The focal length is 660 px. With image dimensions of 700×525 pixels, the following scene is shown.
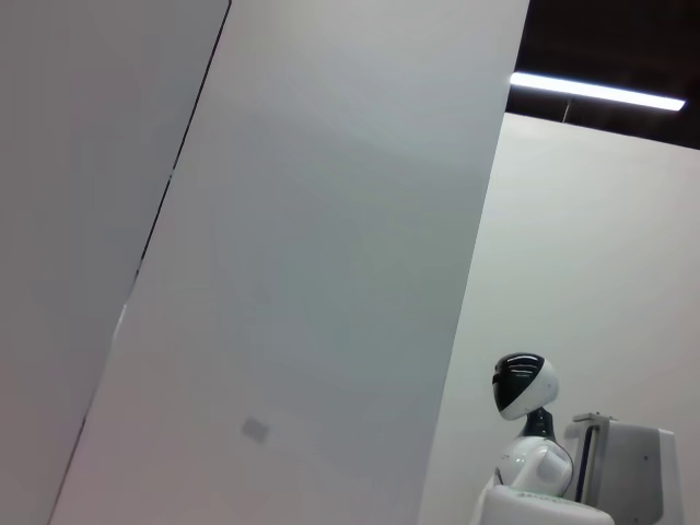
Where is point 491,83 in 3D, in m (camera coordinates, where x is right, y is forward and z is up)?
(0.200, 0.902, 0.246)

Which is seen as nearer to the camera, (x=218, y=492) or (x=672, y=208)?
(x=218, y=492)

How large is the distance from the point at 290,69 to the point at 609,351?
2.282 m

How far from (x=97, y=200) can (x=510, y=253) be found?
237.0cm

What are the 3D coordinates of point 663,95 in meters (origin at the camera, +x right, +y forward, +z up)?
(1.851, 3.890, 0.986)

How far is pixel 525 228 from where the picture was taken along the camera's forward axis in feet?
9.568

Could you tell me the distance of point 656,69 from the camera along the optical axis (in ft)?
12.143

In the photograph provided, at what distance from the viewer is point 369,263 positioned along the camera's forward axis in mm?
841

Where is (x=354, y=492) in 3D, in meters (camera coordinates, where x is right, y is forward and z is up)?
(0.014, 0.771, -0.261)

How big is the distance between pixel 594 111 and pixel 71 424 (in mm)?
3863

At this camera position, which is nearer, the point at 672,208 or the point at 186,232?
the point at 186,232

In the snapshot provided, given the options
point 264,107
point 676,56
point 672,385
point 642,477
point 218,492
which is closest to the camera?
point 218,492

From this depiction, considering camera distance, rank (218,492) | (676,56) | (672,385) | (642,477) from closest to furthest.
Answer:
(218,492) → (642,477) → (672,385) → (676,56)

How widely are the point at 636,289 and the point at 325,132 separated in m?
2.350

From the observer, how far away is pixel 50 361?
69.7 cm

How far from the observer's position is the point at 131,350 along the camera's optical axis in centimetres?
81.5

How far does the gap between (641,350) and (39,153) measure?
267.7 centimetres

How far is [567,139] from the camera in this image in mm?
3055

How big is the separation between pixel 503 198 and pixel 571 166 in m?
0.355

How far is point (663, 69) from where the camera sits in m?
3.691

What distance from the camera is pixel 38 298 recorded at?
0.652m

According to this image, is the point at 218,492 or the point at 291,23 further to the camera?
the point at 291,23

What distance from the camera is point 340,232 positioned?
852mm
